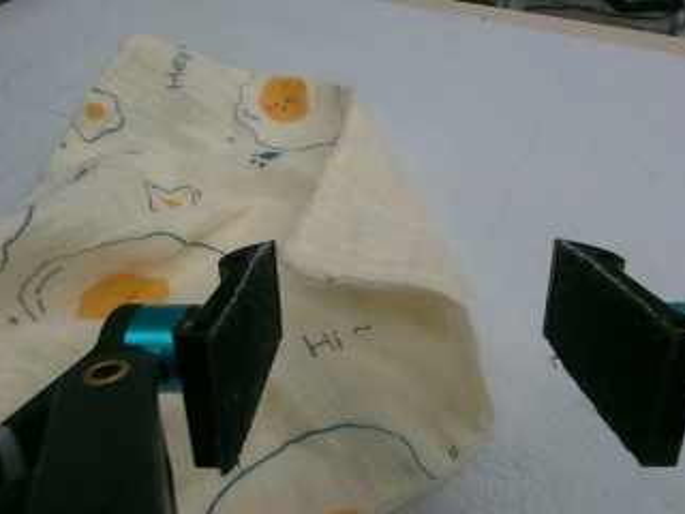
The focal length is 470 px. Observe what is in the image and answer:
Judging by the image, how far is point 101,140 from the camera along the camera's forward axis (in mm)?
256

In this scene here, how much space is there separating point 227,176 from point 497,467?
176mm

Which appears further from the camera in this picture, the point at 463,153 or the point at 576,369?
the point at 463,153

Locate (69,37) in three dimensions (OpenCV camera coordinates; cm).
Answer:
(-21.5, -17.4, 37.6)

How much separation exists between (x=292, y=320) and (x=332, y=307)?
1.7 centimetres

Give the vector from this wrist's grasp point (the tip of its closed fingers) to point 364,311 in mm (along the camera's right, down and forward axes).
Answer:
(-5, 15, 73)

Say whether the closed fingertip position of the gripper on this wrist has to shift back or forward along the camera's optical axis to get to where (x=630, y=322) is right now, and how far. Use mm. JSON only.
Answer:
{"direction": "back", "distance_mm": 38}

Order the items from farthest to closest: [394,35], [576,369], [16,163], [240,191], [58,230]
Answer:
[394,35]
[16,163]
[240,191]
[58,230]
[576,369]

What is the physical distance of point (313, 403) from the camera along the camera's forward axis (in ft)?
0.539

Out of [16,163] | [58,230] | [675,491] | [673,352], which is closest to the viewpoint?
[673,352]

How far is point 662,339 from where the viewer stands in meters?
0.066

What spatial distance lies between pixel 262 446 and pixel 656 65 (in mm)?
329

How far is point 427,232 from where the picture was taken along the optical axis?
0.679ft

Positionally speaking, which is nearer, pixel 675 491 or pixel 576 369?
pixel 576 369

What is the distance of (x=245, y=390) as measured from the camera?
7.9 cm

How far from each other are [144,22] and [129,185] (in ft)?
0.790

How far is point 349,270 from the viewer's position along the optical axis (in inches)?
7.41

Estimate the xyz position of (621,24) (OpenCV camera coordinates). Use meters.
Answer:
(1.030, -0.857, 1.651)

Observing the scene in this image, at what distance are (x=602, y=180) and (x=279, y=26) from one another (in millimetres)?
266

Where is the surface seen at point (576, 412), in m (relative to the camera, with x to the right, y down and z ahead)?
(0.080, 0.053, 0.154)

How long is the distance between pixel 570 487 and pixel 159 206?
0.642 ft

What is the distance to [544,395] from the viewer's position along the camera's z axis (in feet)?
0.522

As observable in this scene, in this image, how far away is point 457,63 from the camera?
309 millimetres

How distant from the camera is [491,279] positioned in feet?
0.632

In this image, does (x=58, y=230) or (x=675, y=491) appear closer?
(x=675, y=491)

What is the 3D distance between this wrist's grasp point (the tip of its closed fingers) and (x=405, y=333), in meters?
0.071

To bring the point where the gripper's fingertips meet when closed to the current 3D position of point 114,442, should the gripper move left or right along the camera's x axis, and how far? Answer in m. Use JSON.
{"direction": "left", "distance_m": 0.039}
